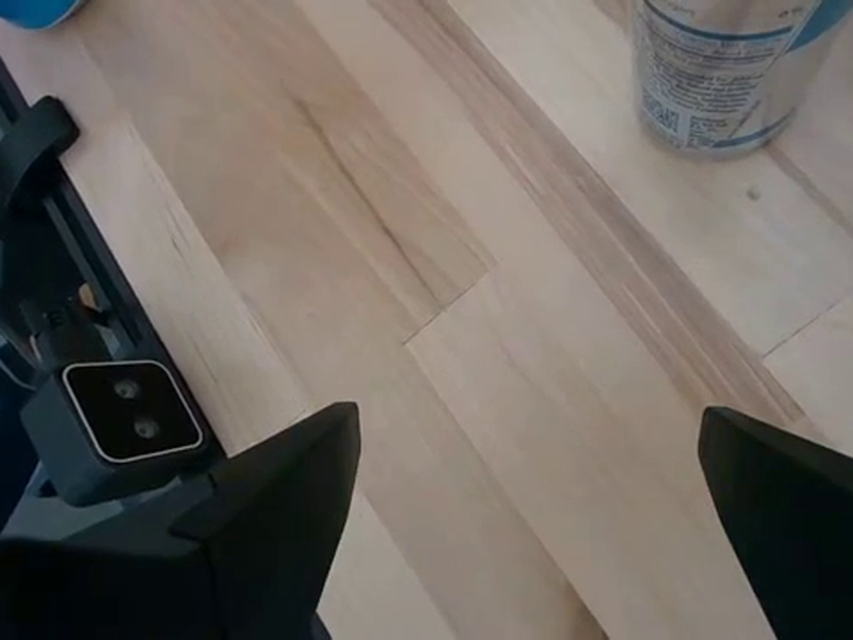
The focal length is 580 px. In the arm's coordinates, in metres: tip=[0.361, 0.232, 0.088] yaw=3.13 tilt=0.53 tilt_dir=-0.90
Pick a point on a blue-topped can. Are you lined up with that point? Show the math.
Blue-topped can: pixel (731, 54)
Where the gripper would land: (604, 389)
Error right in the picture ≈ 0.037 m
Error up in the picture ≈ 0.078 m
Picture right, in the arm's axes = (cos(yaw), sin(yaw)) = (cos(3.13), sin(3.13)) = (-1.000, 0.012)
Picture up, in the arm's axes = (-sin(yaw), cos(yaw)) = (-0.012, -1.000)
Move = error right * picture right + error up * picture up = 0.037 * (-1.000, 0.012) + 0.078 * (-0.012, -1.000) = (-0.038, -0.078) m
Target = tip + move = (0.361, 0.232) + (-0.038, -0.078) = (0.323, 0.154) m
Distance to move = sqrt((-0.038)^2 + (-0.078)^2) = 0.087 m
Lined up (within 0.02 m)? 0.087 >= 0.02, so no
